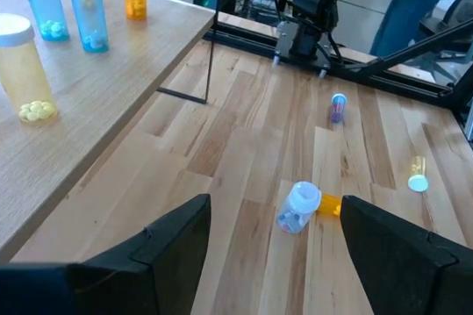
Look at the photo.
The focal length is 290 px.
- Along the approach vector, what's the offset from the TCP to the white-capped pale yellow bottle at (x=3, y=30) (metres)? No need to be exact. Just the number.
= 0.07
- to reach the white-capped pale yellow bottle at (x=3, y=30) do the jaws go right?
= No.
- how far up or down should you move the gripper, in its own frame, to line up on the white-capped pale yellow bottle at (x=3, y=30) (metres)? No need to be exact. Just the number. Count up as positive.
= 0.07
